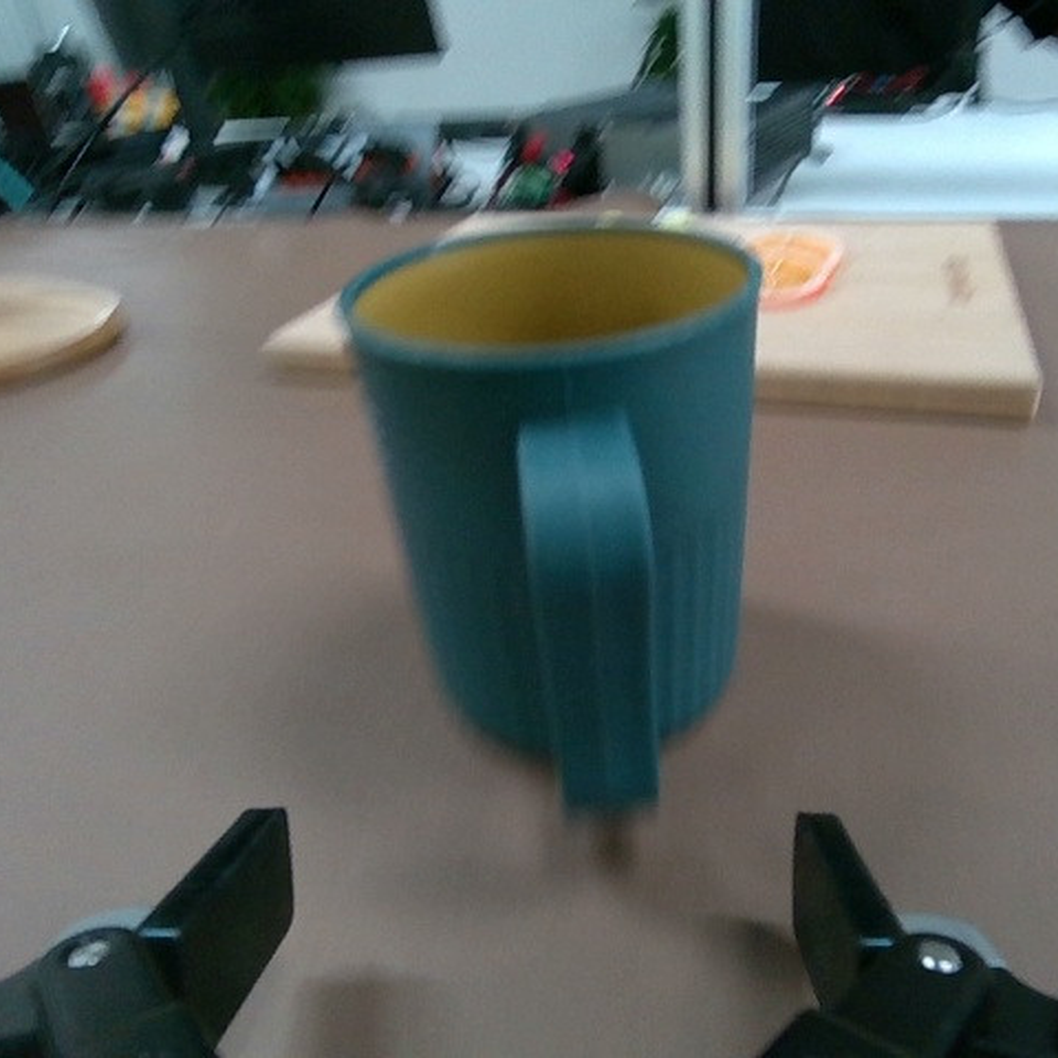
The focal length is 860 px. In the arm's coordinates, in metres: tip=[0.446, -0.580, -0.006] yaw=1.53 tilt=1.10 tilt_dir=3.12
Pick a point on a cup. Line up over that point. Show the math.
Cup: pixel (558, 488)
Spot straight below the gripper: (543, 873)
Error right in the picture ≈ 0.010 m
Error up in the picture ≈ 0.004 m
Picture right, in the arm's axes = (cos(yaw), sin(yaw)) = (cos(1.53), sin(1.53)) = (0.041, 0.999)
Picture up, in the arm's axes = (-sin(yaw), cos(yaw)) = (-0.999, 0.041)
Move = error right · picture right + error up · picture up = 0.010 · (0.041, 0.999) + 0.004 · (-0.999, 0.041) = (-0.004, 0.010) m
New position = tip + move = (0.446, -0.580) + (-0.004, 0.010) = (0.442, -0.570) m
Distance to move = √((-0.004)² + 0.010²) = 0.011 m
Already lined up (within 0.02 m)? 0.011 < 0.02, so yes
